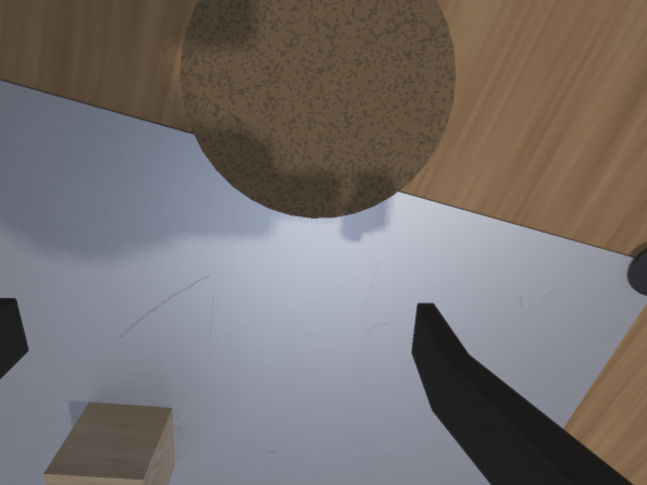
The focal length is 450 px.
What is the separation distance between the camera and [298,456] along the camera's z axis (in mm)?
218

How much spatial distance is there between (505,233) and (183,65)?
127 mm

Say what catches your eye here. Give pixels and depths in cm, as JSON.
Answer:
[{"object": "block", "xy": [114, 456], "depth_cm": 18.0}, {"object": "coaster", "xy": [318, 88], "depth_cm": 14.6}]

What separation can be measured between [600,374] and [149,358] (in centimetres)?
19.9

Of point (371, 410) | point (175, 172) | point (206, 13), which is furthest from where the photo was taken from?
point (371, 410)

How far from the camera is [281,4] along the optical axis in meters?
0.136

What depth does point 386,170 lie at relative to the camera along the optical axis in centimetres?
15.7

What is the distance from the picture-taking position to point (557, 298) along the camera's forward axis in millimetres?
183

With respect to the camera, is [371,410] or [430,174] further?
[371,410]

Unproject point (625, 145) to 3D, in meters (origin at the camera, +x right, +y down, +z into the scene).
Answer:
(0.107, -0.035, 0.160)

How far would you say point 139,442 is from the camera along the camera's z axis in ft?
0.614

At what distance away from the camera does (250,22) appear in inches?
5.42

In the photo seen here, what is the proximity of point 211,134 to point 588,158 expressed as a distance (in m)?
0.133

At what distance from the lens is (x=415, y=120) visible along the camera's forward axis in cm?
15.0

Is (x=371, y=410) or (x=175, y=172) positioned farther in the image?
(x=371, y=410)

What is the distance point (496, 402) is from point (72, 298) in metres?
0.167

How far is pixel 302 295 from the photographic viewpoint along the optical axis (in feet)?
0.596

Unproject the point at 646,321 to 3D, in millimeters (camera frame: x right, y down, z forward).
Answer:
(137, 33, 191)
